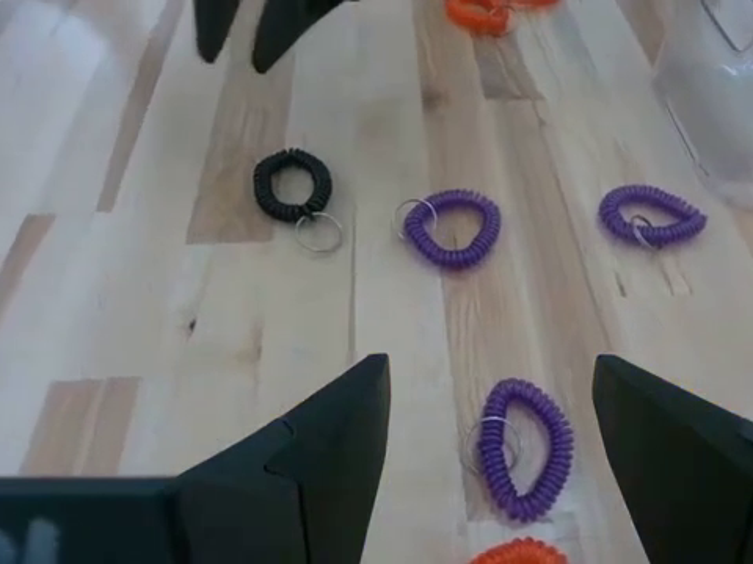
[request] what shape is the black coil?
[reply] a round loop
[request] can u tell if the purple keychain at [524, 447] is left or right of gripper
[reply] right
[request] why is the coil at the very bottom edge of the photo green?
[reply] it isn't green, it's orange
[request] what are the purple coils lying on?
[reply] a light wooden surface
